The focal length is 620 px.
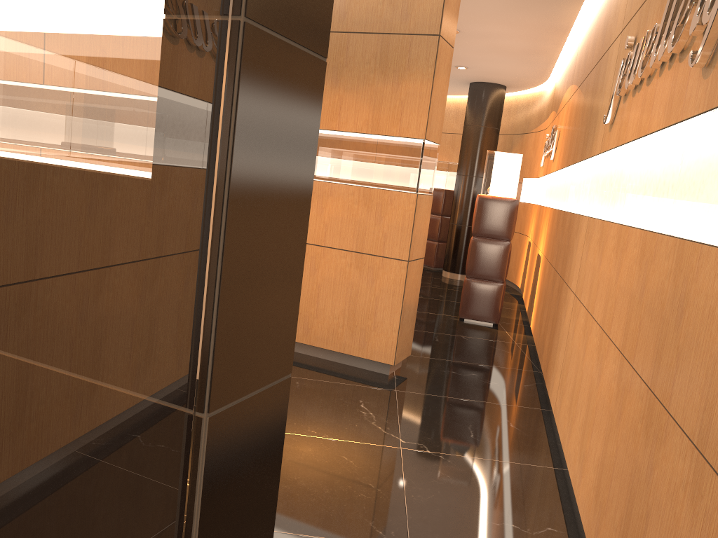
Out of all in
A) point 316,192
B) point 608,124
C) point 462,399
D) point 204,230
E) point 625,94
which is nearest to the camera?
point 204,230

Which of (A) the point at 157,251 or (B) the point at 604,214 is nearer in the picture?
(A) the point at 157,251

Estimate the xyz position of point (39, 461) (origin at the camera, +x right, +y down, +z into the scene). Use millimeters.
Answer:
(-471, 285, 917)

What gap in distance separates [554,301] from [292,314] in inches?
150

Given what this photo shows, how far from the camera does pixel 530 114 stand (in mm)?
10429

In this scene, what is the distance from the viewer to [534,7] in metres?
5.91

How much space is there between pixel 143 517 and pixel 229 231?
0.62m

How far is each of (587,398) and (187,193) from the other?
2.54m

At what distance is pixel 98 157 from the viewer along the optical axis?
943 millimetres

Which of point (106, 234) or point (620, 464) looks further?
point (620, 464)

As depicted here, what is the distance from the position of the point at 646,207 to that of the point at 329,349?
3042 millimetres

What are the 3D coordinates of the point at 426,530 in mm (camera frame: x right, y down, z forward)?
(302, 1171, 2779)

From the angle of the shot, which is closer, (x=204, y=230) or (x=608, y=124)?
(x=204, y=230)

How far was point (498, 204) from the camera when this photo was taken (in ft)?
23.2

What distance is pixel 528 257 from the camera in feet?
30.0

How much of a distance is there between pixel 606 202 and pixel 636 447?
67.0 inches

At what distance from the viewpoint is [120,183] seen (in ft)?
3.31

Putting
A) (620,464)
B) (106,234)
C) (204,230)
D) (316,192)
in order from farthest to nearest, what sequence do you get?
1. (316,192)
2. (620,464)
3. (204,230)
4. (106,234)

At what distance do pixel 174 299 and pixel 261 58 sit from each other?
565 millimetres

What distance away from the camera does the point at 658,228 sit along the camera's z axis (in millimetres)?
2311

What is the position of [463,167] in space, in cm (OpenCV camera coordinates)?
(177, -172, 1049)

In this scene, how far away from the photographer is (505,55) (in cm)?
809

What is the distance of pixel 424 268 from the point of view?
1158 cm
